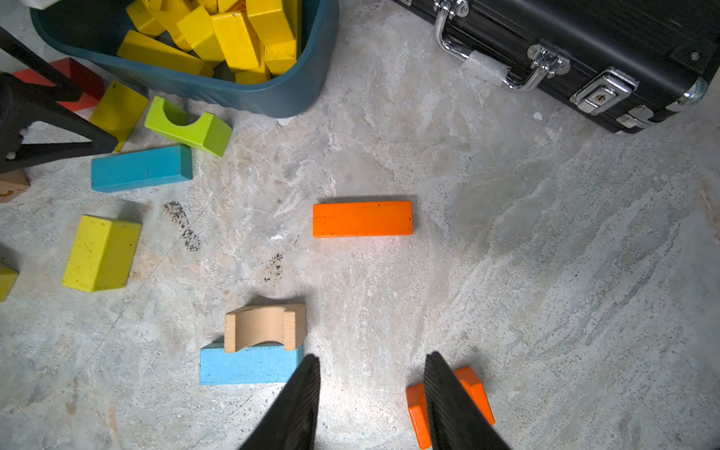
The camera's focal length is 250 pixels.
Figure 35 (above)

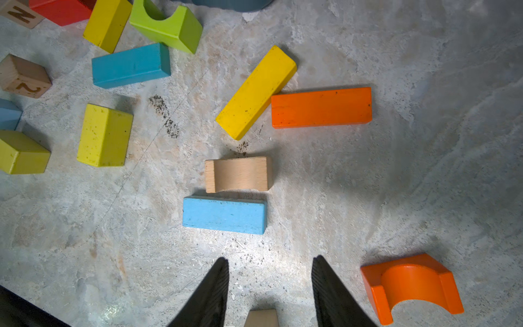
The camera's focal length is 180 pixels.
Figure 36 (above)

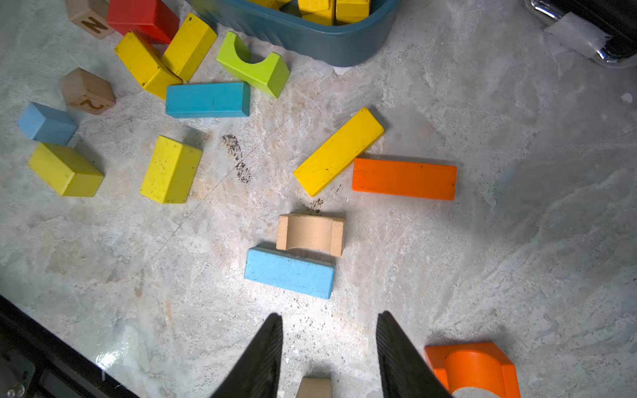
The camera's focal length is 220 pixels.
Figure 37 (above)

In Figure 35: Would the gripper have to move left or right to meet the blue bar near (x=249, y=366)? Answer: Left
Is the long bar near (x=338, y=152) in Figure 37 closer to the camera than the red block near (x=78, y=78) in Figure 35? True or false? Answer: True
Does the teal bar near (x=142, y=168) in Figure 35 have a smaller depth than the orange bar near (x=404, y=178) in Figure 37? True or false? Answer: False
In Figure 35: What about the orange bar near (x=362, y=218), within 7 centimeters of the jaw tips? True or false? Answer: False
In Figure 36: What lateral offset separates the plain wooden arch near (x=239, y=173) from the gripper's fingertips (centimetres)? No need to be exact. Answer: Left 3 centimeters
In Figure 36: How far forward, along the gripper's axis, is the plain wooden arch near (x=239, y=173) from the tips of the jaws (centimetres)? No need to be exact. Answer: Approximately 10 centimeters
